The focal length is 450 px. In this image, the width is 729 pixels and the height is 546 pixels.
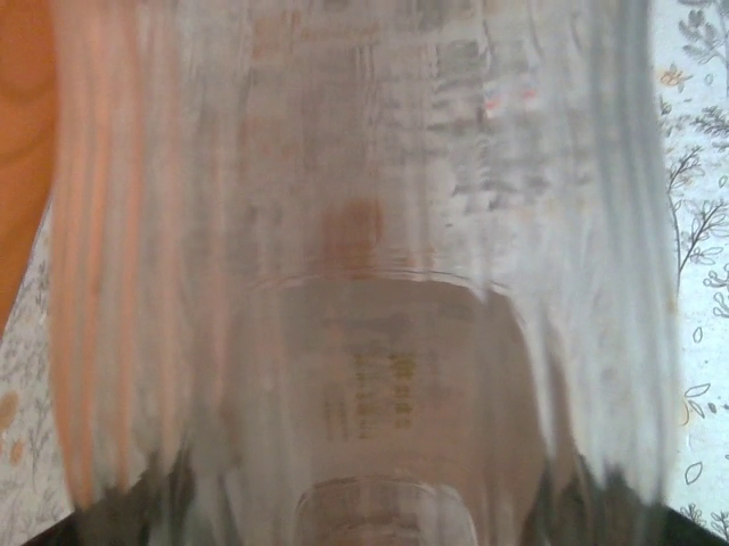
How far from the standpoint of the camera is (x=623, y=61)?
251 mm

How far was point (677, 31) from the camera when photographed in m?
0.245

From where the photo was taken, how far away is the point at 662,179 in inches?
8.85

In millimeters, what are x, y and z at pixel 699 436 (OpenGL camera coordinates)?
(138, -68, -181)

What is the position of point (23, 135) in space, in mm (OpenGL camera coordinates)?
(-446, 178, -573)

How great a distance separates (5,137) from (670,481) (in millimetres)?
736

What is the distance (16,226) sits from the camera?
55.2 centimetres

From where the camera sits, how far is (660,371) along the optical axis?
20.1cm

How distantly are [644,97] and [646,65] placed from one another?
0.021m

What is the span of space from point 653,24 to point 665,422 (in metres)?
0.220

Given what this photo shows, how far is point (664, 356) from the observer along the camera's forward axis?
20.2 cm

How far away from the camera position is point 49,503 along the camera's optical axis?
353 mm

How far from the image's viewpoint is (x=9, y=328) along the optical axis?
48.1 cm

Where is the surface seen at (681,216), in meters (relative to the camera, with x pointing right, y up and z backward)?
(0.153, 0.027, -0.213)

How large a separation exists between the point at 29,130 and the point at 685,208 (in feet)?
2.359

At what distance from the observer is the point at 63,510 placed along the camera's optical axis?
343 mm

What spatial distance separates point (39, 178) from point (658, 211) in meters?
0.690
